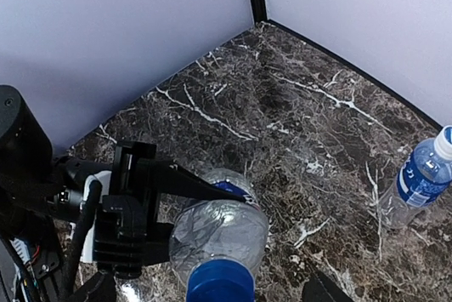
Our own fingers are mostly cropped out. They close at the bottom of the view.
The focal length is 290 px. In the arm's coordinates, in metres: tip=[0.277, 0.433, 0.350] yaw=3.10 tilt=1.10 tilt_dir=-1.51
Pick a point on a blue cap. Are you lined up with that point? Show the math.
Blue cap: at (220, 299)
Where the gripper would land, going straight down: (221, 295)
Gap right in the picture ≈ -0.001 m
Gap up in the picture ≈ -0.002 m
Picture right, in the arm's axes = (cos(yaw), sin(yaw)) = (cos(3.10), sin(3.10)) = (-0.999, 0.042)
Picture up, in the arm's axes = (-sin(yaw), cos(yaw)) = (-0.042, -0.999)
Move = gap right · picture right + gap up · picture up = -0.001 · (-0.999, 0.042) + (-0.002) · (-0.042, -0.999) = (0.001, 0.002) m
New position = tip + move = (0.277, 0.433) + (0.001, 0.002) = (0.278, 0.435) m
Distance to move = √(0.001² + 0.002²) = 0.002 m
Lined up (within 0.02 m)? 0.002 < 0.02, so yes
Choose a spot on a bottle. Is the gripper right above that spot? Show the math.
Bottle: at (218, 238)
Where the gripper would land, going straight down: (221, 295)
Gap right in the picture ≈ -0.009 m
Gap up in the picture ≈ 0.041 m
Picture right, in the arm's axes = (cos(yaw), sin(yaw)) = (cos(3.10), sin(3.10)) = (-0.999, 0.042)
Picture up, in the arm's axes = (-sin(yaw), cos(yaw)) = (-0.042, -0.999)
Move = gap right · picture right + gap up · picture up = -0.009 · (-0.999, 0.042) + 0.041 · (-0.042, -0.999) = (0.007, -0.041) m
New position = tip + move = (0.277, 0.433) + (0.007, -0.041) = (0.284, 0.392) m
Distance to move = √(0.007² + (-0.041)²) = 0.042 m
Lined up (within 0.02 m)? 0.042 ≥ 0.02, so no
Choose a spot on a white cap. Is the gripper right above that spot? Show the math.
White cap: at (450, 139)
Where the gripper would land, going straight down: (221, 295)
Gap right in the picture ≈ 0.222 m
Gap up in the picture ≈ 0.121 m
Picture right, in the arm's axes = (cos(yaw), sin(yaw)) = (cos(3.10), sin(3.10)) = (-0.999, 0.042)
Picture up, in the arm's axes = (-sin(yaw), cos(yaw)) = (-0.042, -0.999)
Move = gap right · picture right + gap up · picture up = 0.222 · (-0.999, 0.042) + 0.121 · (-0.042, -0.999) = (-0.227, -0.112) m
New position = tip + move = (0.277, 0.433) + (-0.227, -0.112) = (0.050, 0.321) m
Distance to move = √((-0.227)² + (-0.112)²) = 0.253 m
Lined up (within 0.02 m)? 0.253 ≥ 0.02, so no
